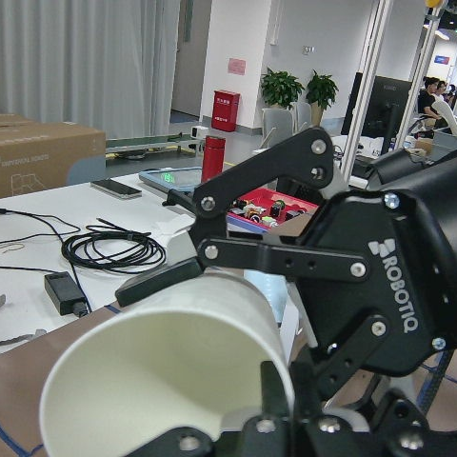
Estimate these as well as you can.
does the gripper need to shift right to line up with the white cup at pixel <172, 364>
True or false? false
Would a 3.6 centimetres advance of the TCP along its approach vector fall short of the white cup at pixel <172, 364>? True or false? true
